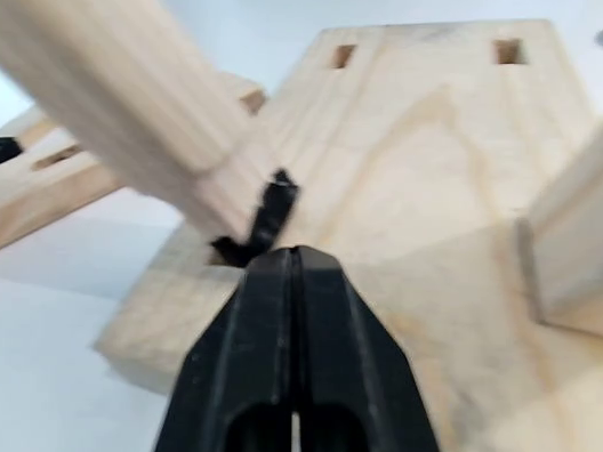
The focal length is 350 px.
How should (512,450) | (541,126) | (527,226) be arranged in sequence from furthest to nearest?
(541,126) → (527,226) → (512,450)

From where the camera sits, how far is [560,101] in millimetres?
144

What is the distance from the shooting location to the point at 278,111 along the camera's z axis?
0.17 m

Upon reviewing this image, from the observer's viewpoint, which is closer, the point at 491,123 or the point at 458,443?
the point at 458,443

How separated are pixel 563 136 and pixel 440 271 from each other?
0.08m

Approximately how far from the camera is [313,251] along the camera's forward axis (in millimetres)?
95

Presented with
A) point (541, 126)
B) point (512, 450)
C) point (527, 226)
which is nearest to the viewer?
point (512, 450)

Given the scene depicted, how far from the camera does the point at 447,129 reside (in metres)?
0.14

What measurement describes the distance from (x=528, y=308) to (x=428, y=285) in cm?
2.2

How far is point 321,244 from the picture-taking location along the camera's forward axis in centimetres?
10.7

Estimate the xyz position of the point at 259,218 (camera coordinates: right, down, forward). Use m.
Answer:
(-0.012, -0.002, 0.099)

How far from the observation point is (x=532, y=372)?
76mm

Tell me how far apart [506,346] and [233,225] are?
2.80 inches

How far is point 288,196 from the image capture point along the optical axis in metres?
0.11

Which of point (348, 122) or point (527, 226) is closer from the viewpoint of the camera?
point (527, 226)

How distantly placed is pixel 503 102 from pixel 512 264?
3.32 inches

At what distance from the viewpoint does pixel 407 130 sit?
5.63 inches

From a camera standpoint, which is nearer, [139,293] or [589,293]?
[589,293]

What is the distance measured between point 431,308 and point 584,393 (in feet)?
0.11

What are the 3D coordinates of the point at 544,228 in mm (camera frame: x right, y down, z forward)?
(60, 1, 90)

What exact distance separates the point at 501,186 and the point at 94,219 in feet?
0.56

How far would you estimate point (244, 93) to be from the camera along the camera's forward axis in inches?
8.13

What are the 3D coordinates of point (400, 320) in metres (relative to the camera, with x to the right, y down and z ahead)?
(0.024, 0.024, 0.087)
